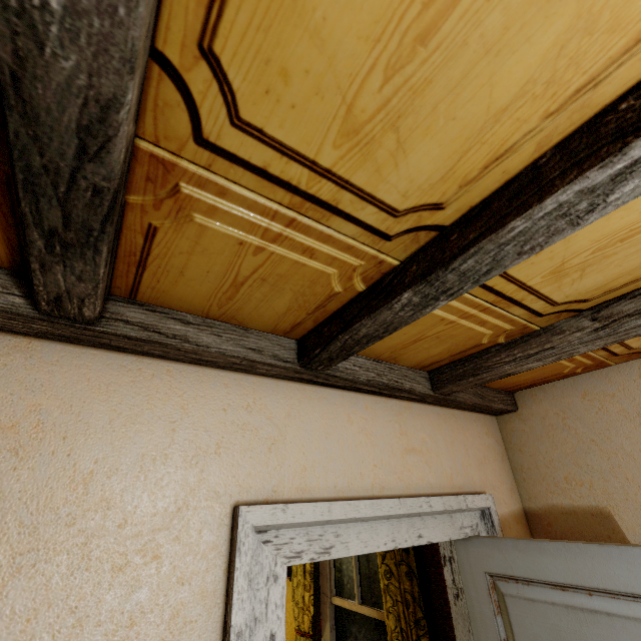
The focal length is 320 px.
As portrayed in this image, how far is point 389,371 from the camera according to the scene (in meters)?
1.63

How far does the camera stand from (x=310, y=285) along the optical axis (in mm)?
1040

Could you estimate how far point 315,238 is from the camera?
85 centimetres

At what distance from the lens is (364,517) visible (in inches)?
52.4

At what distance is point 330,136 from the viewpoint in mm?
616

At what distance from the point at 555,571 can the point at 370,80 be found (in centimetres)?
189

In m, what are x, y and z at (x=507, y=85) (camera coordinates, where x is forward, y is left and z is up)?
(0.55, -0.32, 0.40)

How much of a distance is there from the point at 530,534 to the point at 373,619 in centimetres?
178

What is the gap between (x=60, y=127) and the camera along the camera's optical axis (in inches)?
18.6

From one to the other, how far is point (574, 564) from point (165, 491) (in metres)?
1.61

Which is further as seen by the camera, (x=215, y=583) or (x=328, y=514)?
(x=328, y=514)

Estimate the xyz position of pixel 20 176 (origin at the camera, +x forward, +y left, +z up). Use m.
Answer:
(0.54, 0.51, 0.24)

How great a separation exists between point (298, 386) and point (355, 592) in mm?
2758

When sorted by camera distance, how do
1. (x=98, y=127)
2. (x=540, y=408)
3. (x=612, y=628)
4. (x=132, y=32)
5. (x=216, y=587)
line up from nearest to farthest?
(x=132, y=32) < (x=98, y=127) < (x=216, y=587) < (x=612, y=628) < (x=540, y=408)

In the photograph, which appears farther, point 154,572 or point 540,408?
point 540,408

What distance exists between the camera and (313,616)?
336 cm

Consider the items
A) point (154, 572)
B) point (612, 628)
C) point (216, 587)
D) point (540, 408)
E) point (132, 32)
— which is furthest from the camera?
point (540, 408)

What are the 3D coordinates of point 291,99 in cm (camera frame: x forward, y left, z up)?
(56, 5, 38)

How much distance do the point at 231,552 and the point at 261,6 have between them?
1.36 meters

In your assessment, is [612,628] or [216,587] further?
[612,628]

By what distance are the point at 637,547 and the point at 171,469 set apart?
169 cm

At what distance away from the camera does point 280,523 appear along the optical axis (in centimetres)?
113

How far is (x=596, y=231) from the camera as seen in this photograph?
2.87ft
